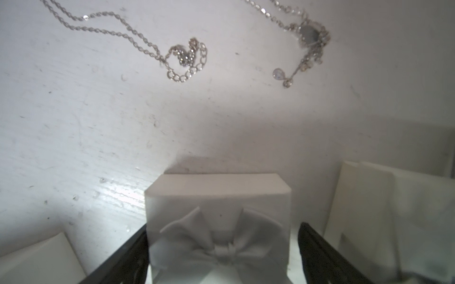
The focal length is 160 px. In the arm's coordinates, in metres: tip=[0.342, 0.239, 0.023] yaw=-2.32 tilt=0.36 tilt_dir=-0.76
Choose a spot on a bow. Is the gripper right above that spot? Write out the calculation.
Bow: at (222, 246)
Going straight down, the gripper lands at: (227, 231)
Error right in the image ≈ -0.003 m
Error up in the image ≈ 0.004 m
Image right, in the arm's axes = (cos(yaw), sin(yaw)) = (cos(-2.32), sin(-2.32)) = (-0.681, -0.732)
Image up, in the arm's axes = (-sin(yaw), cos(yaw)) = (0.732, -0.681)
Move = error right · image right + error up · image up = -0.003 · (-0.681, -0.732) + 0.004 · (0.732, -0.681) = (0.005, -0.001) m
New position = tip + move = (0.342, 0.239) + (0.005, -0.001) = (0.347, 0.238) m
Distance to move = √(0.005² + (-0.001)²) = 0.005 m
Lined up (within 0.02 m)? 0.005 < 0.02, so yes
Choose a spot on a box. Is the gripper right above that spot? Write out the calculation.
Box: at (218, 211)
Going straight down, the gripper lands at: (227, 231)
Error right in the image ≈ -0.004 m
Error up in the image ≈ 0.019 m
Image right, in the arm's axes = (cos(yaw), sin(yaw)) = (cos(-2.32), sin(-2.32)) = (-0.681, -0.732)
Image up, in the arm's axes = (-sin(yaw), cos(yaw)) = (0.732, -0.681)
Move = error right · image right + error up · image up = -0.004 · (-0.681, -0.732) + 0.019 · (0.732, -0.681) = (0.017, -0.010) m
New position = tip + move = (0.342, 0.239) + (0.017, -0.010) = (0.359, 0.229) m
Distance to move = √(0.017² + (-0.010)²) = 0.01972 m
Lined up (within 0.02 m)? 0.01972 < 0.02, so yes
